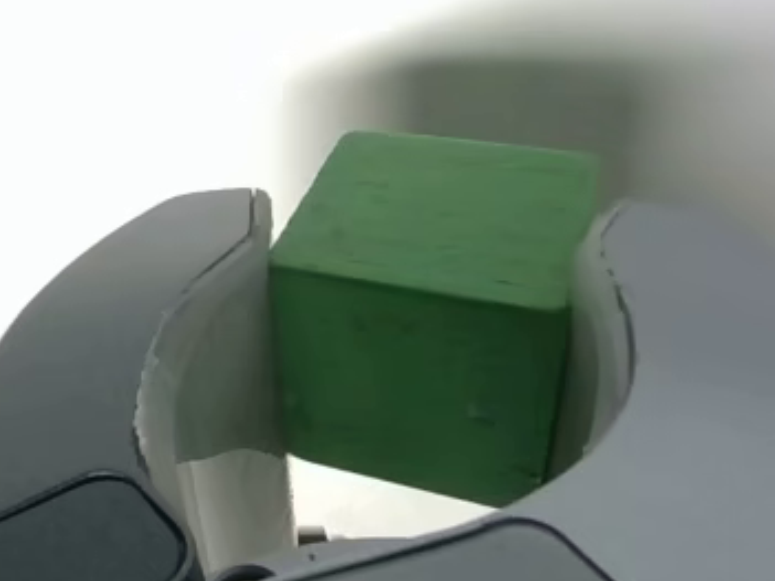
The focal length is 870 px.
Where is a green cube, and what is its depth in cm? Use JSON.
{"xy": [422, 257], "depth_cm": 10.9}
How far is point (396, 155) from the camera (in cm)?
12.9
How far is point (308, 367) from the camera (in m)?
0.117
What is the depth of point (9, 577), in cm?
6.8
